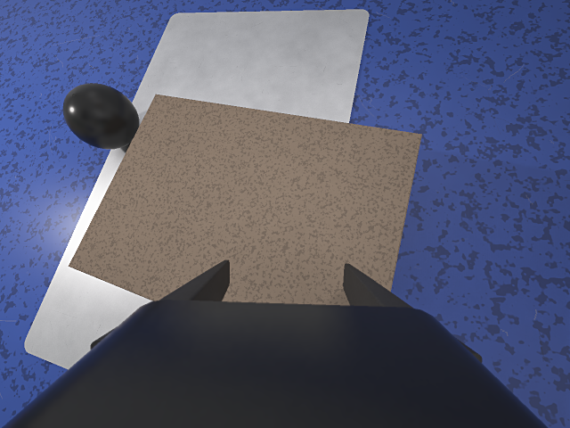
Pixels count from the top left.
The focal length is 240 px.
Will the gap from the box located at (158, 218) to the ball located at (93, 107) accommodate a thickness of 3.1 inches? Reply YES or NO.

NO

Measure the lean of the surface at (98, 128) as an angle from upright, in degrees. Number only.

25

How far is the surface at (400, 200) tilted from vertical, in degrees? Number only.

90

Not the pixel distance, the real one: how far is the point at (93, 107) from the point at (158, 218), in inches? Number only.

5.8

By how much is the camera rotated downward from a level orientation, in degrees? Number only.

71

